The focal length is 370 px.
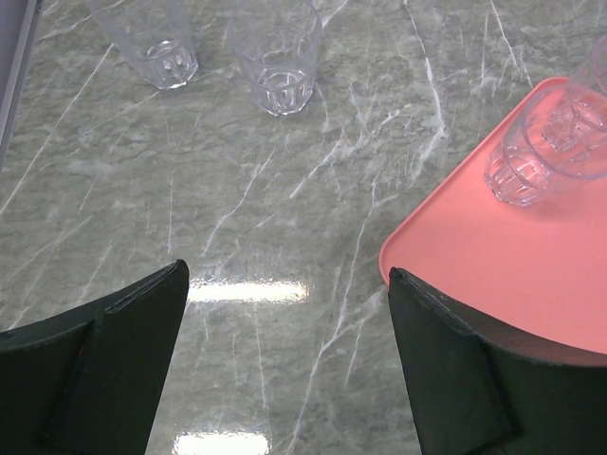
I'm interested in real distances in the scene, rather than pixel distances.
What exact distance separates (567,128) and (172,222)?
1.367 ft

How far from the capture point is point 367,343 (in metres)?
0.336

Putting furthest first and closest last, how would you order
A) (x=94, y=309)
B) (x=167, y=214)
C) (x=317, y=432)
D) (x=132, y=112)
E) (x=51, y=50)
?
(x=51, y=50)
(x=132, y=112)
(x=167, y=214)
(x=317, y=432)
(x=94, y=309)

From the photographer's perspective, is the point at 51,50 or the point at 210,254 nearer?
the point at 210,254

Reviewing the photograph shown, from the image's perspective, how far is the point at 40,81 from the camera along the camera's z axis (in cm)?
42.3

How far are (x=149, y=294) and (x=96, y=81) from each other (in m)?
0.407

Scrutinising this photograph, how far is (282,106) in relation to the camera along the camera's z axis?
0.394 metres

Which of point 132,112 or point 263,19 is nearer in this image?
point 132,112

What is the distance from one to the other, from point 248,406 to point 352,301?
13.0cm

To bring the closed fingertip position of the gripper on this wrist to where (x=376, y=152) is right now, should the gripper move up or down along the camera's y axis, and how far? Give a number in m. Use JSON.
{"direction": "up", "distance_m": 0.099}

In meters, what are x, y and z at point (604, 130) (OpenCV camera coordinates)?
(0.315, -0.104, 0.382)

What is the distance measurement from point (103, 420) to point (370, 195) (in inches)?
12.57

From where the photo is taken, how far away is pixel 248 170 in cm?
38.5

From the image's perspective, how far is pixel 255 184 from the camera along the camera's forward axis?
0.381 m

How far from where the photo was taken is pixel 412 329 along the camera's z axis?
0.383 feet

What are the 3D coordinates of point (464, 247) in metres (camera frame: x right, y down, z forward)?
(0.156, 0.017, 0.355)

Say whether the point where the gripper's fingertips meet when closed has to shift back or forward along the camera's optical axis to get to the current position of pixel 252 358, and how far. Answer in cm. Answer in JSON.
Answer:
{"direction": "forward", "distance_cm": 18.5}

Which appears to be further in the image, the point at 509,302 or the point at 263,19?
the point at 263,19

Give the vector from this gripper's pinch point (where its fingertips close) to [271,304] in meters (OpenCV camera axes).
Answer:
(-0.023, 0.052, 0.198)

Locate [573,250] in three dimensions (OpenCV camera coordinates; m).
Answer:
(0.260, 0.020, 0.352)

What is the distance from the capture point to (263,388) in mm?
327

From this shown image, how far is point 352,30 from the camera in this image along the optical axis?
1.416 feet

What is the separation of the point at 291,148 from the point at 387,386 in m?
0.249

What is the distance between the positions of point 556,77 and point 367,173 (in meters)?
0.231

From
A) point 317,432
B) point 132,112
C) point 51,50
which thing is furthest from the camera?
point 51,50

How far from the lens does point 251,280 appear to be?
354mm

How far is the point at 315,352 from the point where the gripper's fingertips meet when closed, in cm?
20.8
